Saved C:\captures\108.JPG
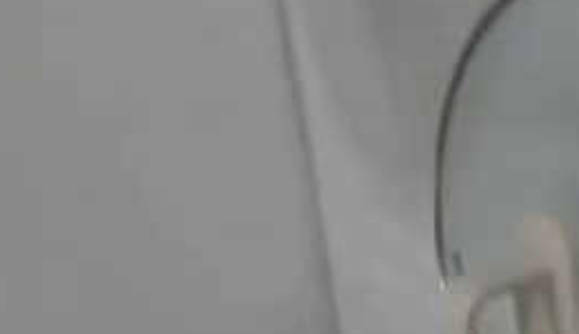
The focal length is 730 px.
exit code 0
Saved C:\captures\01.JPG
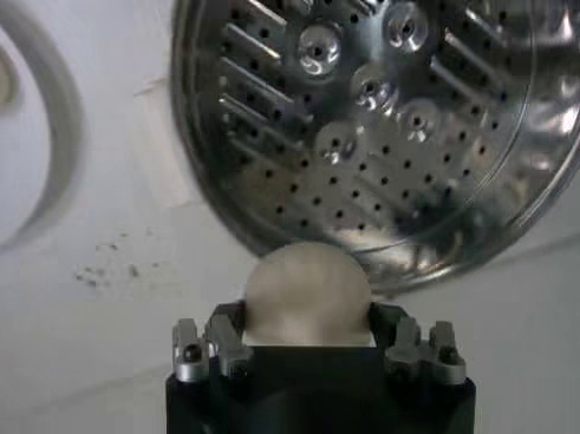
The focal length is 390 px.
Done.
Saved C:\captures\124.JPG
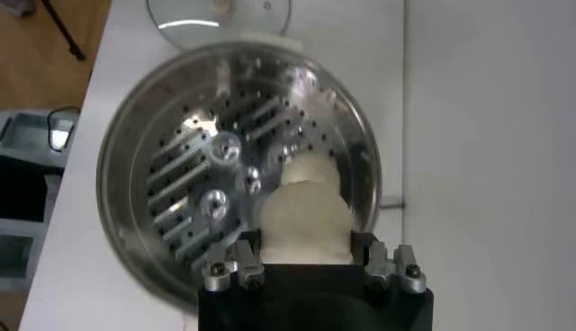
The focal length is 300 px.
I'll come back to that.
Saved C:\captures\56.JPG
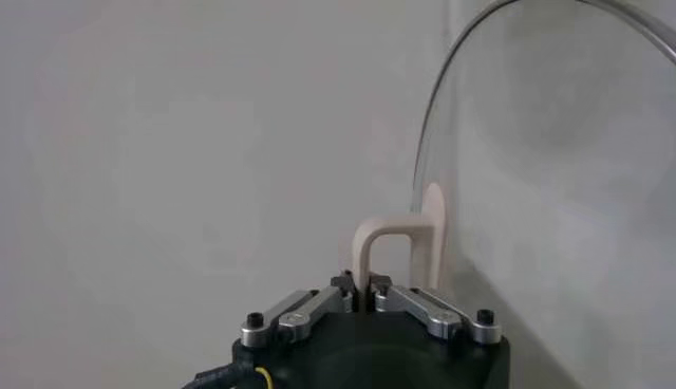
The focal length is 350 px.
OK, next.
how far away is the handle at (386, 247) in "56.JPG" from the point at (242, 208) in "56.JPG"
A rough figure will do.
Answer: I get 265 millimeters.
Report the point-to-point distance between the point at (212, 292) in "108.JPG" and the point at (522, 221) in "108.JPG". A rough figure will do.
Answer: 380 millimeters
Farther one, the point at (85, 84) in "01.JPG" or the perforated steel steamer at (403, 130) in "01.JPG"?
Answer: The farther one is the point at (85, 84) in "01.JPG".
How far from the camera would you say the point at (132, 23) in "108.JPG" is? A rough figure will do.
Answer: Somewhere near 607 millimeters.
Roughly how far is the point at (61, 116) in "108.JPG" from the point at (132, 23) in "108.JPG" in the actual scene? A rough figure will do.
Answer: Approximately 96 millimeters.
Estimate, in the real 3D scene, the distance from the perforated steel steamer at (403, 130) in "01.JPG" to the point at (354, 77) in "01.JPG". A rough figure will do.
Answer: Close to 62 millimeters.
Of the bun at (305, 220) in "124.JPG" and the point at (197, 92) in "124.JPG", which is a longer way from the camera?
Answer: It's the point at (197, 92) in "124.JPG".
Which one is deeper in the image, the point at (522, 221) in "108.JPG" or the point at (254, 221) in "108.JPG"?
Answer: The point at (254, 221) in "108.JPG", I'd say.
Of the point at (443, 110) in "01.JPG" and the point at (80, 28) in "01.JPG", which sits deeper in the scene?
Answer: That would be the point at (80, 28) in "01.JPG".
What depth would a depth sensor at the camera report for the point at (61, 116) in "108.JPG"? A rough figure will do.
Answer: 602 millimeters, roughly.
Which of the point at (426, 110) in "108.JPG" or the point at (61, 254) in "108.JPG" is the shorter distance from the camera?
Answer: The closer one is the point at (426, 110) in "108.JPG".
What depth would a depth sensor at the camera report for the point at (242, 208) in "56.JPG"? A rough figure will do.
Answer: Depth: 602 millimeters.
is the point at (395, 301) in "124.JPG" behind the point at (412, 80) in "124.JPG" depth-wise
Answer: no
